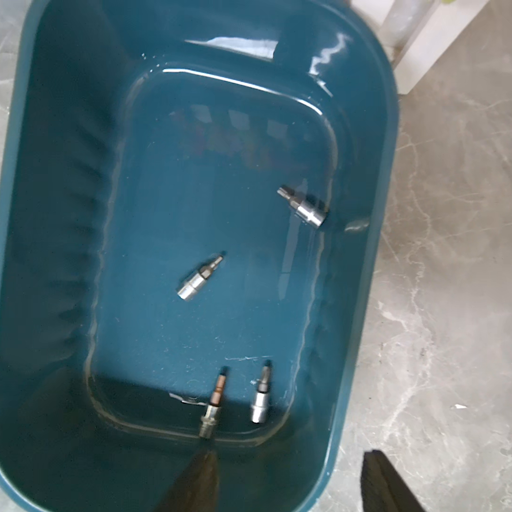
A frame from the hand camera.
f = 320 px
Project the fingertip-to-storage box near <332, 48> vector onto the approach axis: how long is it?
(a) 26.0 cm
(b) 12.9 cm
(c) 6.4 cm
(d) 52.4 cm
b
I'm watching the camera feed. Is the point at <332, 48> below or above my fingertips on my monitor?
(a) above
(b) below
a
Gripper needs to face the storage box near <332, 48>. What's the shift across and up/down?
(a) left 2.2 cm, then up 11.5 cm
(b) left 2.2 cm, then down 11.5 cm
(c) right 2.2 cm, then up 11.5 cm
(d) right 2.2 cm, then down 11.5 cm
c
